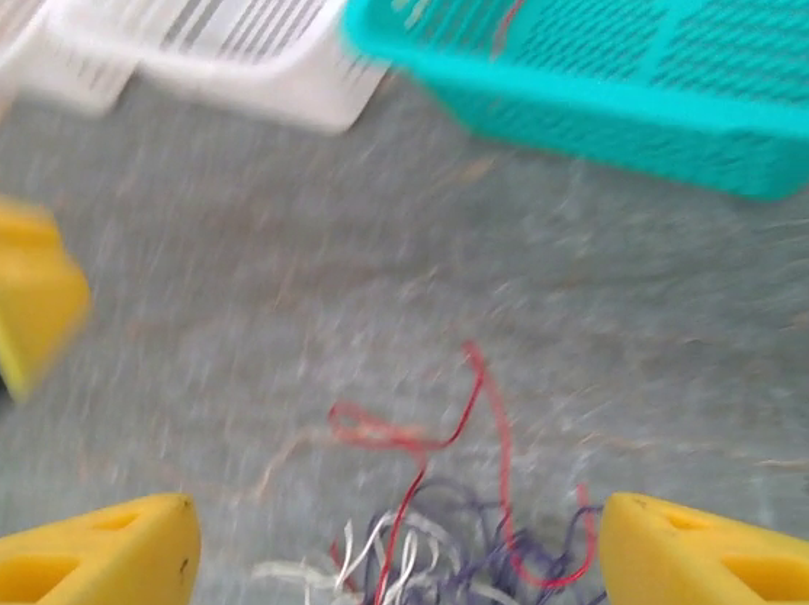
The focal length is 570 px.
Measured against the claw, the teal basket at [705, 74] lies right.
The up/down move of the end effector in its own frame that lines it up with the teal basket is 0.051 m up.
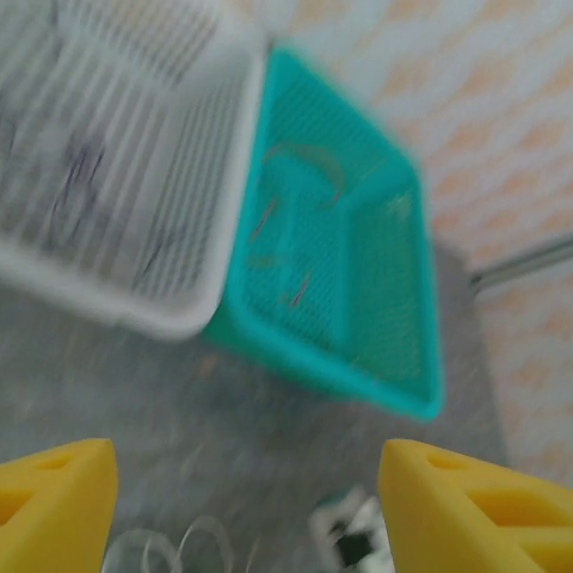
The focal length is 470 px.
Measured against the claw, the white basket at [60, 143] lies left.
The up/down move of the end effector in its own frame that lines it up with the white basket is 0.009 m up.
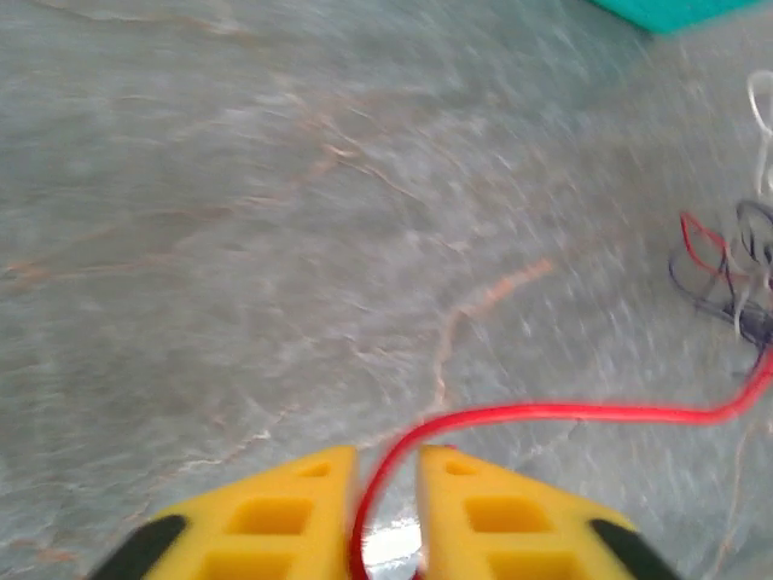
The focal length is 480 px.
Measured against the claw, the teal basket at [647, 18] lies right.
The up/down move of the end effector in its own frame that lines it up with the teal basket is 0.099 m up.
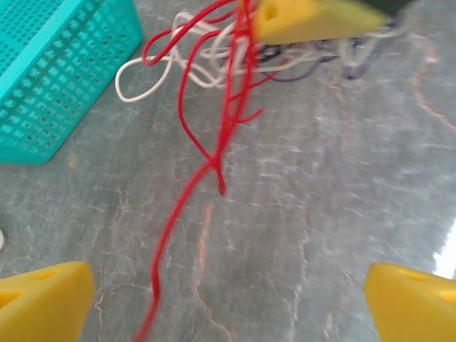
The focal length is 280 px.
Measured against the claw, the teal basket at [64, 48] lies left.
The up/down move of the end effector in its own frame that lines it up with the teal basket is 0.064 m up.
